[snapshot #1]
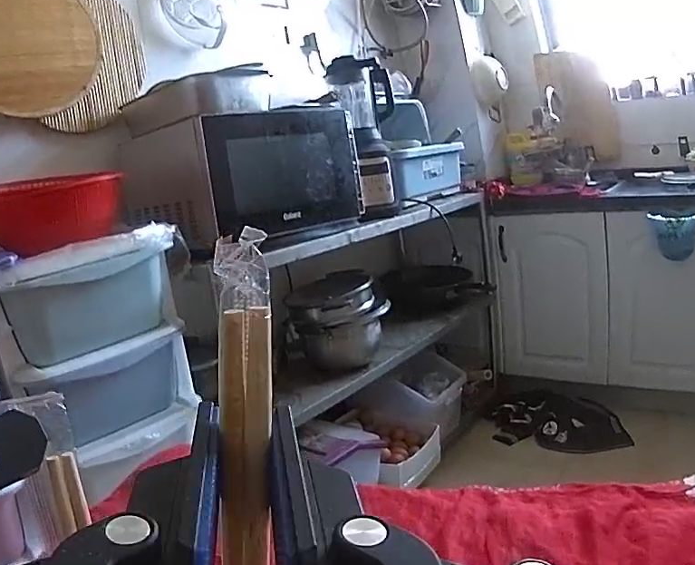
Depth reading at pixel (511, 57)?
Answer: Roughly 222 centimetres.
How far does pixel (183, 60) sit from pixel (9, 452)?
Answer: Around 145 centimetres.
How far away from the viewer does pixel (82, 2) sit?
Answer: Depth: 111 centimetres.
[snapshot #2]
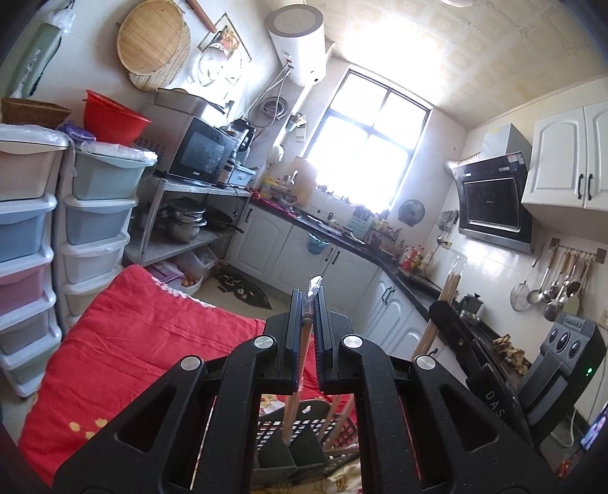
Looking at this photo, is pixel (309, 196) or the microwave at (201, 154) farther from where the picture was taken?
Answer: My answer is pixel (309, 196).
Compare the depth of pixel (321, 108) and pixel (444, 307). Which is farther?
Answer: Pixel (321, 108) sits farther back.
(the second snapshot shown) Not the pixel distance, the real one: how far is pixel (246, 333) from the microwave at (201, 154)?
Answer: Straight line: 81 centimetres.
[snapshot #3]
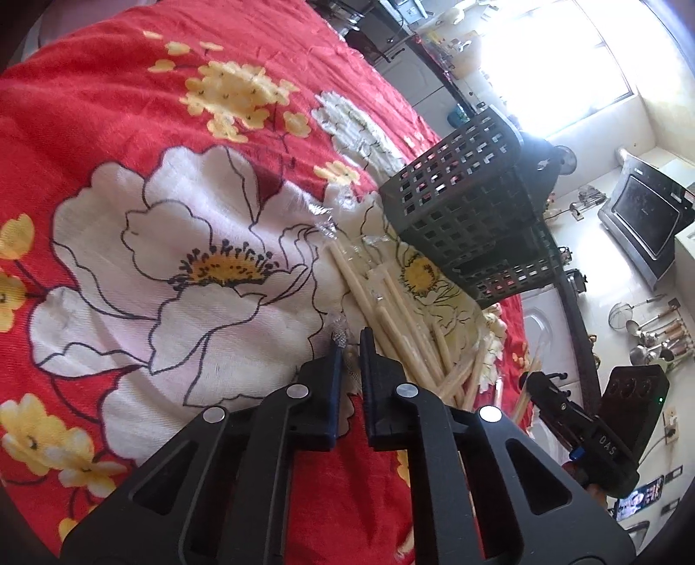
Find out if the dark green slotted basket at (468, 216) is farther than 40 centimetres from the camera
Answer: nope
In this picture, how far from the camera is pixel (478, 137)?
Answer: It's about 16 centimetres away.
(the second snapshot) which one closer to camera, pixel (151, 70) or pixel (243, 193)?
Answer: Pixel (151, 70) is nearer.
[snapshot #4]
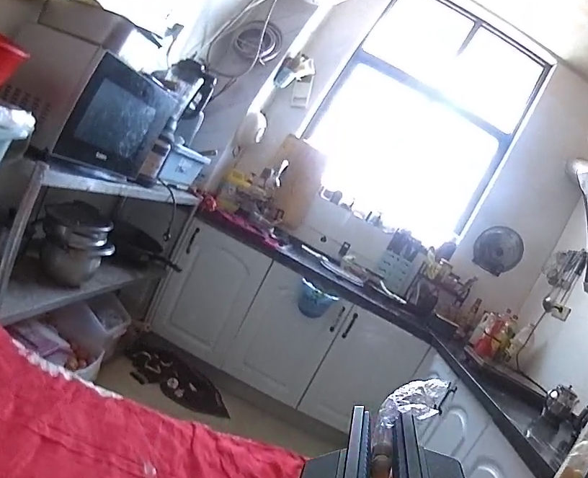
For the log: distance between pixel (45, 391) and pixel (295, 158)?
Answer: Looks like 213 centimetres.
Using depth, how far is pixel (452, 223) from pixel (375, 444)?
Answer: About 265 centimetres apart.
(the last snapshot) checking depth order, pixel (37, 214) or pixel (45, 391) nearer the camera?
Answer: pixel (45, 391)
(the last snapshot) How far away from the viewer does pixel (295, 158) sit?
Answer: About 252 centimetres from the camera.
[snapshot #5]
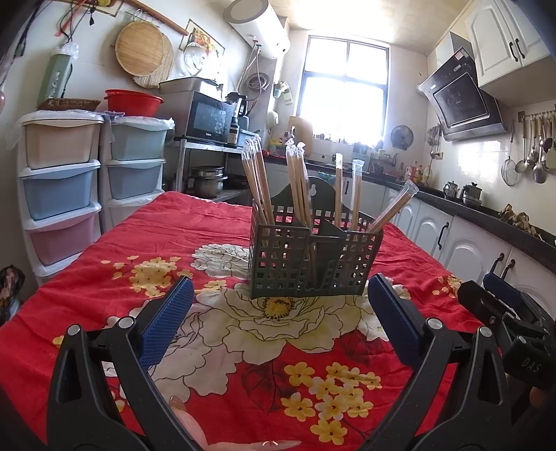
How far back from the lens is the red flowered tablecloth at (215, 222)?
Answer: Depth: 52 centimetres.
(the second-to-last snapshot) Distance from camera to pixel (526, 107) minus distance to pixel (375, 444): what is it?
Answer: Roughly 246 centimetres.
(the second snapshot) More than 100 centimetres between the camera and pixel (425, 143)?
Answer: yep
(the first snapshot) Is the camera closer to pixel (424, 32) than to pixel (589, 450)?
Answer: nope
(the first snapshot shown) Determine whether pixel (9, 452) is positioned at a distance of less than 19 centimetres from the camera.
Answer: yep
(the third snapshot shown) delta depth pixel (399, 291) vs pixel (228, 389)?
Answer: Pixel (399, 291) sits 9 centimetres further back.
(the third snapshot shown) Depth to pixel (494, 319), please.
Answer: About 31 centimetres.
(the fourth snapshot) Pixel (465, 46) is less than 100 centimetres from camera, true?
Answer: nope
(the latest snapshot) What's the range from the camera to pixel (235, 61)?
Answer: Pixel (235, 61) sits about 170 centimetres away.
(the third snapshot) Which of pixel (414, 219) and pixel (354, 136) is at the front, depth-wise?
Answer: That's pixel (414, 219).
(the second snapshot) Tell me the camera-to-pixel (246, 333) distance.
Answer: Its depth is about 56 centimetres.
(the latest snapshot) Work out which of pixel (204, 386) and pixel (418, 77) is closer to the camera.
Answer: Pixel (204, 386) is nearer the lens.
